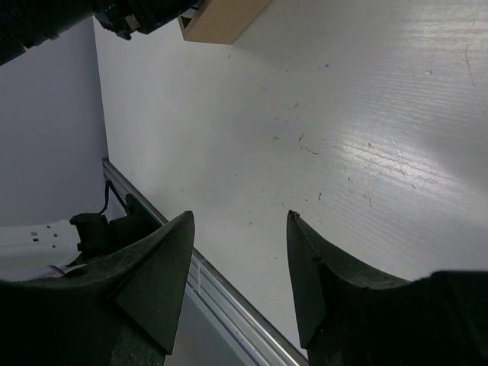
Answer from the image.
How far ahead along the tool axis is the partitioned wooden box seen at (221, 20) from the TCP? 19 centimeters
How much left-right adjustment before the fingers are lined up with the partitioned wooden box? left by 2 centimeters
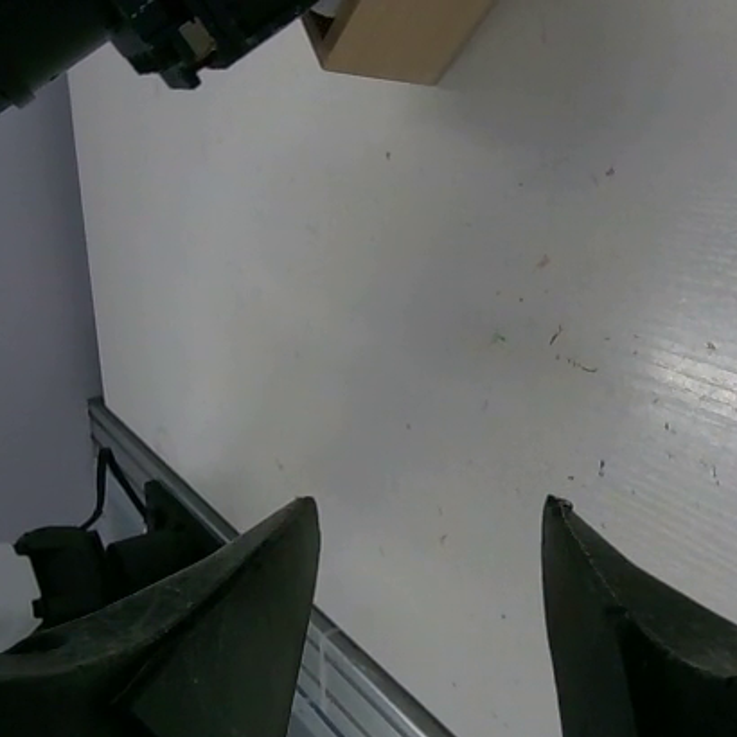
How far ahead along the tool axis is the partitioned wooden box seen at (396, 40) from the TCP? 19 centimeters
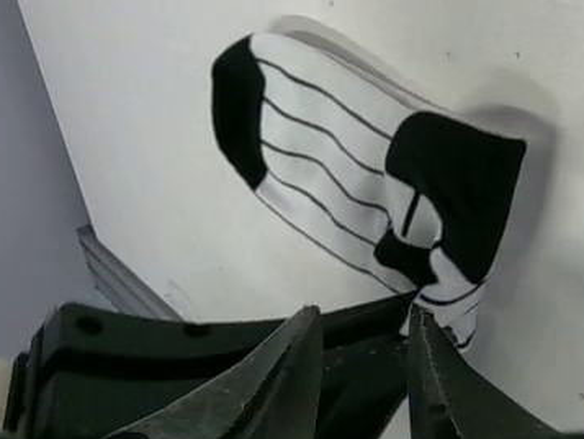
How far ahead along the tool axis is the sock from the TCP? 7 centimeters
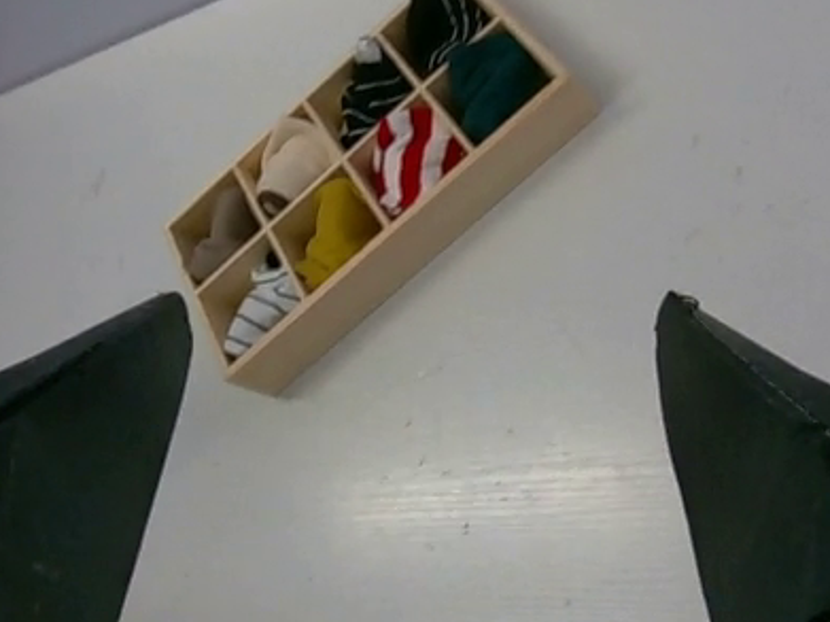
How far ahead along the tool axis is the partitioned wooden box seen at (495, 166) from the TCP? 30 centimeters
